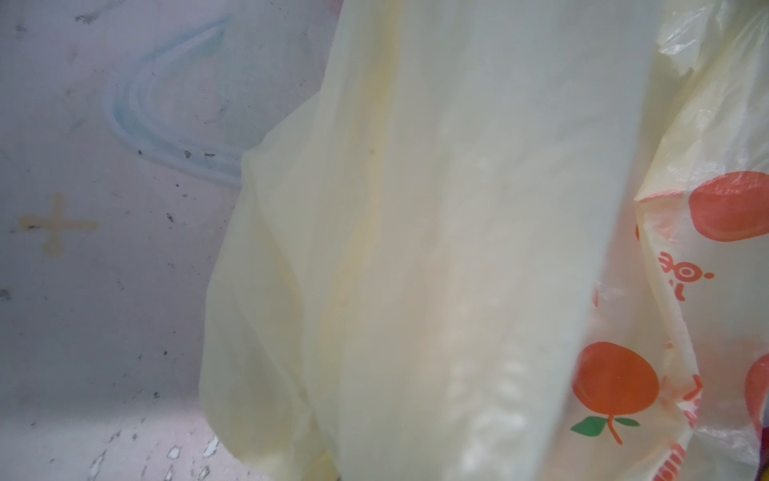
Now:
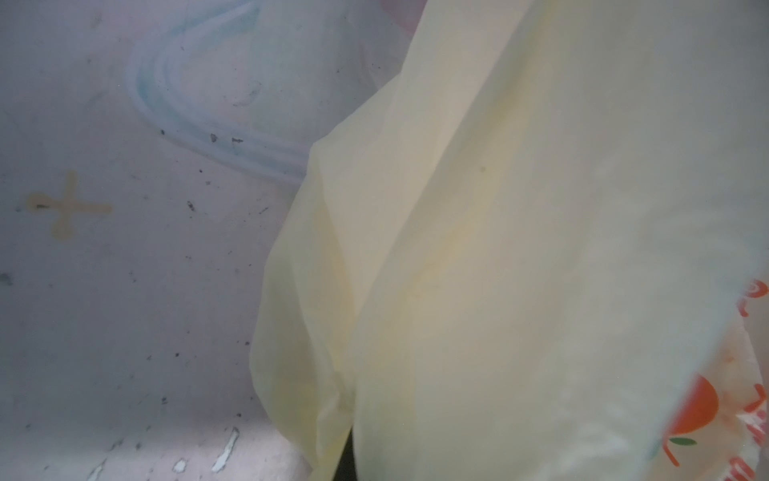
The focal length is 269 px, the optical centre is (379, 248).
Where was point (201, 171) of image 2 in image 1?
[177, 185]
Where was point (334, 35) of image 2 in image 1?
[295, 51]
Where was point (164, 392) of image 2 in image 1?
[155, 387]
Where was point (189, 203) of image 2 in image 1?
[168, 215]
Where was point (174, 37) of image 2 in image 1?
[145, 64]
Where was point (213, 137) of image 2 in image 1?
[187, 154]
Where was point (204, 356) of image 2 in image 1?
[190, 353]
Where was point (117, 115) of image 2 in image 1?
[97, 140]
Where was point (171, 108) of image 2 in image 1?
[146, 130]
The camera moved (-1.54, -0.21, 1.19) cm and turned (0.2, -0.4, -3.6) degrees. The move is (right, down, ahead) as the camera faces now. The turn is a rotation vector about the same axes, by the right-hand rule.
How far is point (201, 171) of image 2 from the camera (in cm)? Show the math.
In image 1: (177, 185)
Lens distortion: small
With the camera's turn undone = (177, 185) rotated by (-0.2, 0.4, 3.6) degrees = (184, 174)
Shift in x = 184 - 201 = -17 px
Pixels from centre = 184 - 379 = -195 px
Depth = (focal length * move right - pixels from centre * move ahead) / shift = (269 * (-1.54) - (-195) * 1.19) / (-17) = (-414.26 - (-232.05)) / (-17) = -182.21 / (-17) = 10.7 cm
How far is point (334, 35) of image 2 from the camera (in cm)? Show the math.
In image 1: (295, 51)
Lens distortion: small, but non-square pixels can throw off triangulation
Estimated depth ~ 13.5 cm
